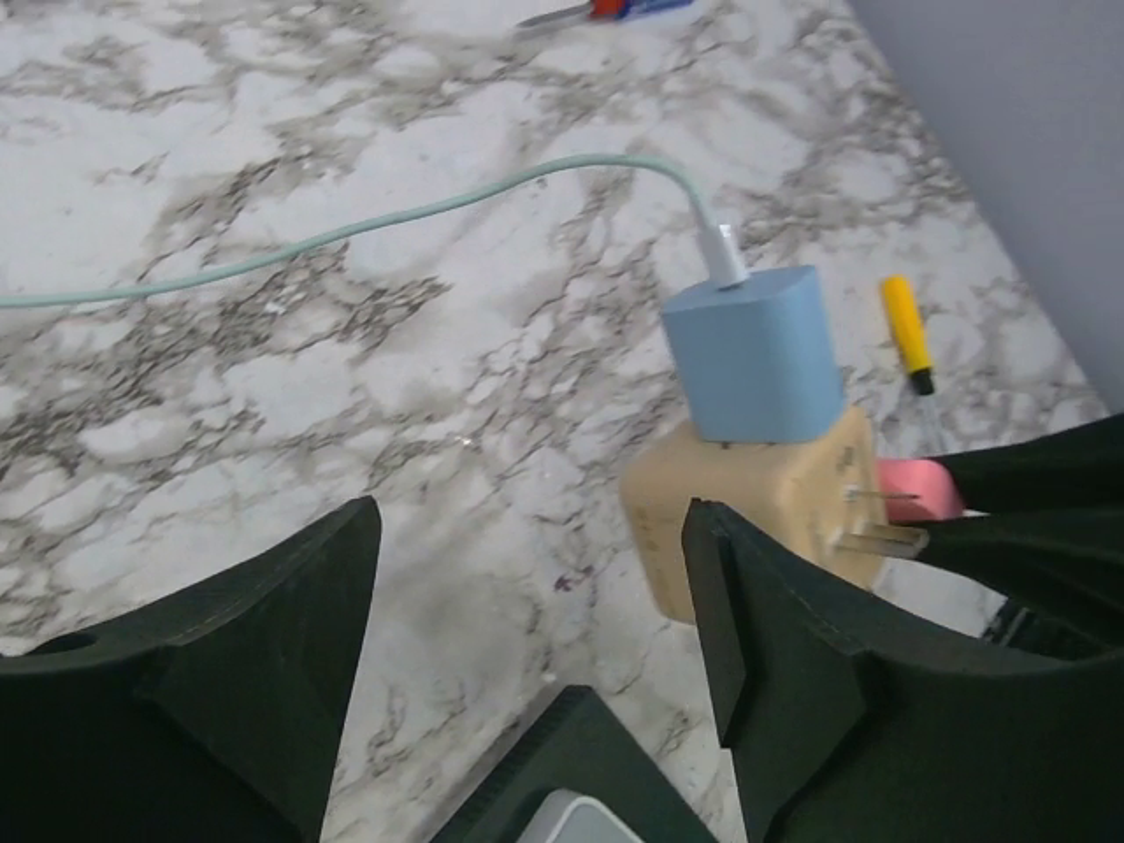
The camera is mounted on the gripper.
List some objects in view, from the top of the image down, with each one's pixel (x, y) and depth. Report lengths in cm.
1. yellow screwdriver: [907, 325]; 53.4 cm
2. blue charger plug: [754, 359]; 18.2 cm

